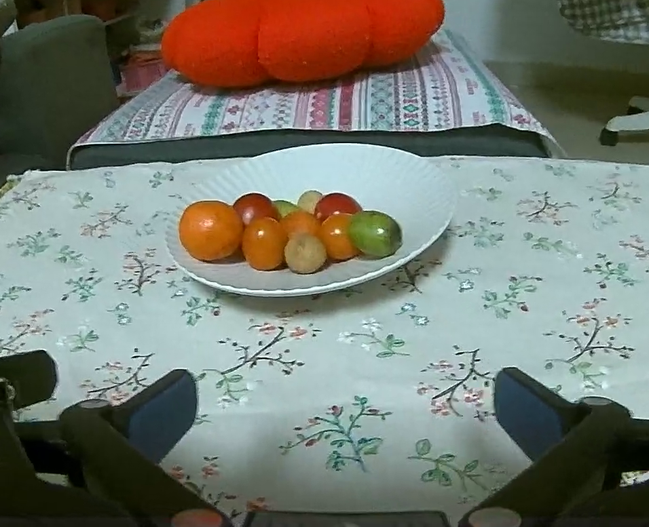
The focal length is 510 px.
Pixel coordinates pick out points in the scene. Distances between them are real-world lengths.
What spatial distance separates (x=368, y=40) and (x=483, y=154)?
171 mm

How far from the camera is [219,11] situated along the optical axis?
53.1cm

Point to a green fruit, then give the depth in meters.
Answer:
(375, 234), 0.309 meters

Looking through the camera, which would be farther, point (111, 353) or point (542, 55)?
point (542, 55)

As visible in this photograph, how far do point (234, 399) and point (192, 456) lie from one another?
4.2cm

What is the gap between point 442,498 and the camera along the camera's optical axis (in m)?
0.205

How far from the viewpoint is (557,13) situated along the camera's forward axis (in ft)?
5.190

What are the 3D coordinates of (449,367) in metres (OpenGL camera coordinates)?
(0.069, -0.058, -0.272)

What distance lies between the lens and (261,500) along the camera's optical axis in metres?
0.213

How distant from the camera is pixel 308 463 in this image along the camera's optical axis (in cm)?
22.8

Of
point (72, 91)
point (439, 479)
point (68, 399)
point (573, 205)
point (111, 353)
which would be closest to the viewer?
point (439, 479)

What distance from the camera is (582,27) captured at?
1.080 metres

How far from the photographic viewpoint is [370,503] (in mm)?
207

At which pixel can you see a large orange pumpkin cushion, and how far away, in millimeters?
[302, 27], 486 millimeters

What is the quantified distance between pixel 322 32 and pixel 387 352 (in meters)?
0.354

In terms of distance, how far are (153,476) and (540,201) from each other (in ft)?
1.377

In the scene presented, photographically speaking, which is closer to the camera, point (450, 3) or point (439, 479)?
point (439, 479)

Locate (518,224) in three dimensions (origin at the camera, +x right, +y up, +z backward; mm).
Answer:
(158, 32, -392)

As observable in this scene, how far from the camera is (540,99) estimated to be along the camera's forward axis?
1.627 m

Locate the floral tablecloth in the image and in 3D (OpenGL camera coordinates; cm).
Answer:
[621,285], at (20.8, -1.6, -31.2)

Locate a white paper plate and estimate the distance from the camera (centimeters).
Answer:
(404, 183), 39.4 centimeters
